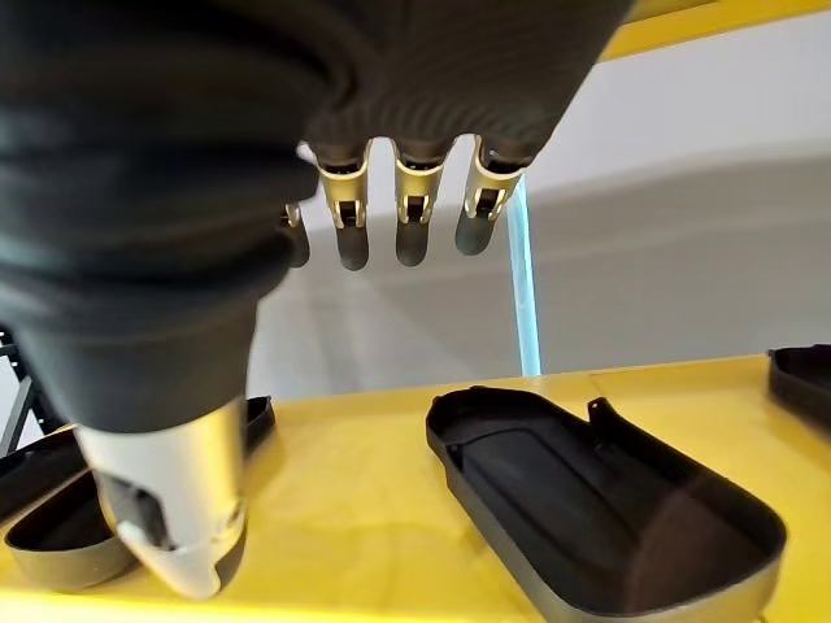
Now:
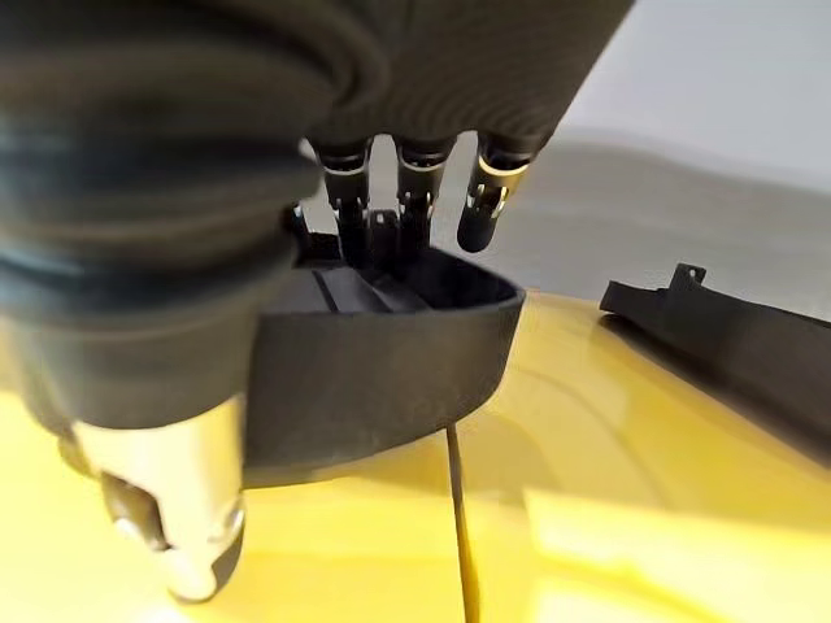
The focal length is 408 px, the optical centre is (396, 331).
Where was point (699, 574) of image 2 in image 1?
out of view
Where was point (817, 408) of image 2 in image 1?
out of view
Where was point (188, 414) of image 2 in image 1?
on the gripper
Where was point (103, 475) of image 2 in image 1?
on the gripper
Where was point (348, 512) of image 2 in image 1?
out of view
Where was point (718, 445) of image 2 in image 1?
out of view
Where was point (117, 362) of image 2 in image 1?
on the gripper
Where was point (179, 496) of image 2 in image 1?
on the gripper
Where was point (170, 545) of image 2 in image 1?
on the gripper
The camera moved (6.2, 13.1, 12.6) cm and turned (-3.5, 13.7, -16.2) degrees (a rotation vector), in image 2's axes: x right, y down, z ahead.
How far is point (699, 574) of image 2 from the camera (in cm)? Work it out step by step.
Same point in image 1: out of view, so can't triangulate
Depth by eye ~ 13.7 cm
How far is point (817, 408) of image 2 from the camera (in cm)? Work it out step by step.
Same point in image 1: out of view, so can't triangulate
Depth by eye ~ 19.6 cm
